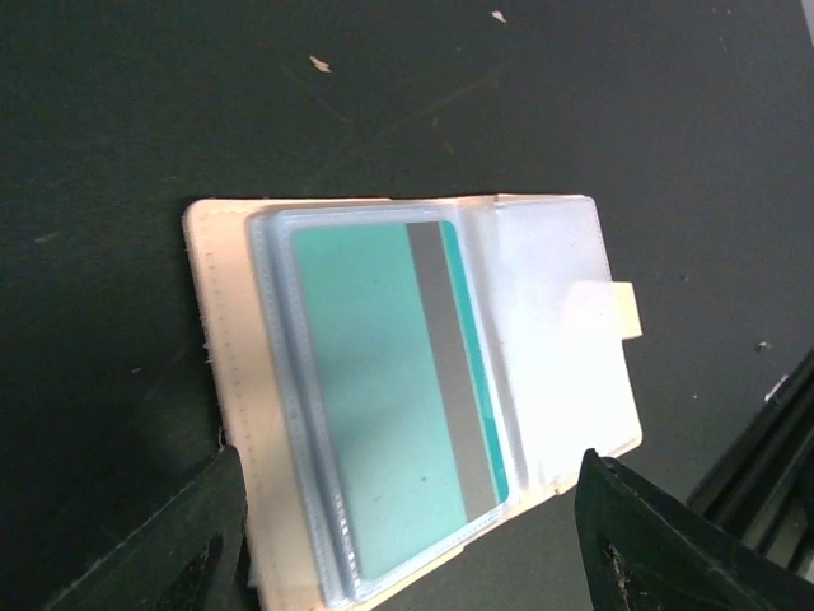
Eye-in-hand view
**How long is the teal credit card in actual size in centimetres? Number only.**
8.6

